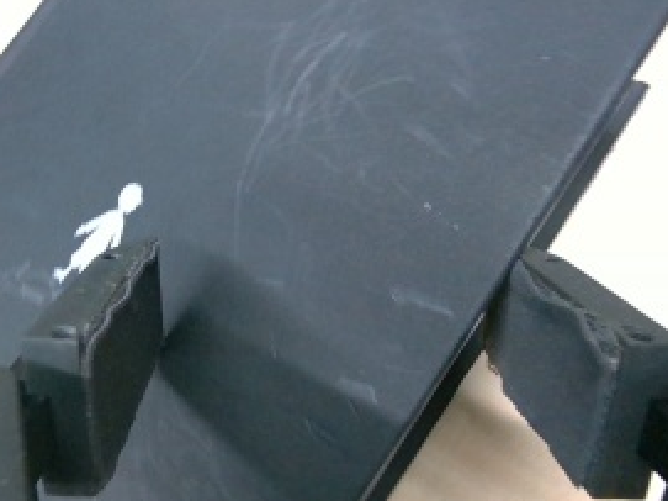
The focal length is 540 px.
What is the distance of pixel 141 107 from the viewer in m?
0.126

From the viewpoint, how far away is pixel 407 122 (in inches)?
4.01

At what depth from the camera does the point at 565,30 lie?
0.101 meters

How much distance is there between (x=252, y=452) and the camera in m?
0.090

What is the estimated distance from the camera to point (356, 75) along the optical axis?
4.34 inches

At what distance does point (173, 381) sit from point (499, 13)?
0.093 meters

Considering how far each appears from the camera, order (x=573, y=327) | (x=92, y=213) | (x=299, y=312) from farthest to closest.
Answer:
1. (x=92, y=213)
2. (x=299, y=312)
3. (x=573, y=327)

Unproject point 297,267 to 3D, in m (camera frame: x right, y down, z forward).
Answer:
(-0.007, 0.003, 0.097)

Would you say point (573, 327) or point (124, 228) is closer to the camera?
point (573, 327)

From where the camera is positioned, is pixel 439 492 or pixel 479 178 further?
pixel 439 492

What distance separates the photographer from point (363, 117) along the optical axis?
0.106m

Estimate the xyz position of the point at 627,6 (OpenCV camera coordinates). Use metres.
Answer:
(0.052, -0.044, 0.100)

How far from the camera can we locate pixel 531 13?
103 millimetres

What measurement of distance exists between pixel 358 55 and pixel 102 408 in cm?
8.4

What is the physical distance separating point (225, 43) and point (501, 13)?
2.42 inches

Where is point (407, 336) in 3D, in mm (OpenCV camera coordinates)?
(12, 14, 91)

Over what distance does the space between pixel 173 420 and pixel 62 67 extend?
10.4 cm

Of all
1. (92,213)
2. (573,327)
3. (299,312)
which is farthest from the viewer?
(92,213)

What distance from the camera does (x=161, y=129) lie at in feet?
0.398

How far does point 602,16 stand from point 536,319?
0.058m

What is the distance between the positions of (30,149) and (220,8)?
0.061 metres

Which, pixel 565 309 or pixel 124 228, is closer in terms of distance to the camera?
pixel 565 309

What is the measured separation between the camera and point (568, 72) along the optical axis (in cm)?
9.9
